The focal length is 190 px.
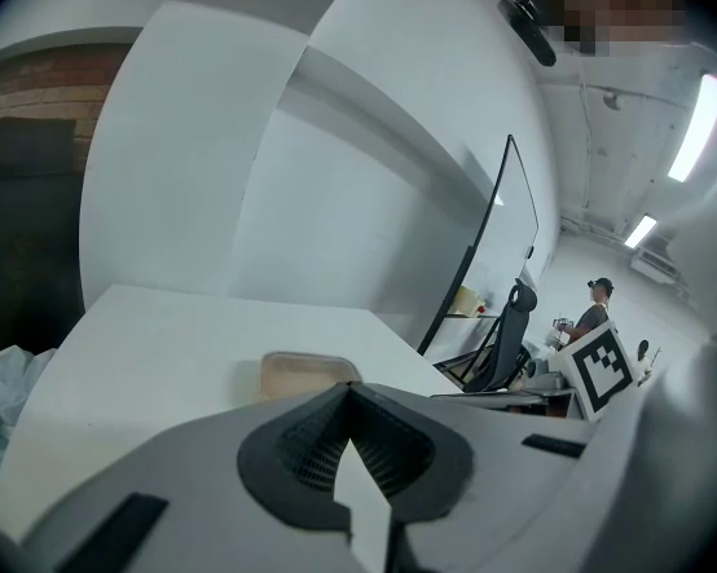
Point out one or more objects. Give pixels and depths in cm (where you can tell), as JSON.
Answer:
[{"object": "dark chair", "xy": [7, 239]}, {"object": "container", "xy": [302, 373], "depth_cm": 30.6}]

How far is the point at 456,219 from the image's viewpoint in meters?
1.127

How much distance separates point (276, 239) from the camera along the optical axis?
2.083 ft

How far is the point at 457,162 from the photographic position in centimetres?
72.8

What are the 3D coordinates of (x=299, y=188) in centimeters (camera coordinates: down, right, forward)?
(-33.6, -19.6, 60.4)

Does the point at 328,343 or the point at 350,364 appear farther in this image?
the point at 328,343

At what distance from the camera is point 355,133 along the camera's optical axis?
0.616 meters

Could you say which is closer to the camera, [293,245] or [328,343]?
[328,343]

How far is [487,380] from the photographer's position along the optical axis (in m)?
0.925

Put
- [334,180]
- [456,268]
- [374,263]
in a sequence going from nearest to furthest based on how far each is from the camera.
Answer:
[334,180]
[374,263]
[456,268]

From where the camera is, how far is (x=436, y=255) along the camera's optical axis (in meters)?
1.157

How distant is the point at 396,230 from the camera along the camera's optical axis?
2.981 ft

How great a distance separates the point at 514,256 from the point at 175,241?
1682 millimetres

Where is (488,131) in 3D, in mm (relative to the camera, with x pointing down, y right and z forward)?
(-809, 694, 768)

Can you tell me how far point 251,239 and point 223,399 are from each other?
1.715 feet

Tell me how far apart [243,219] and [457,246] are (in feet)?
4.115

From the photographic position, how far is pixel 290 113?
479 mm

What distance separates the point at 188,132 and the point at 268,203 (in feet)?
1.070
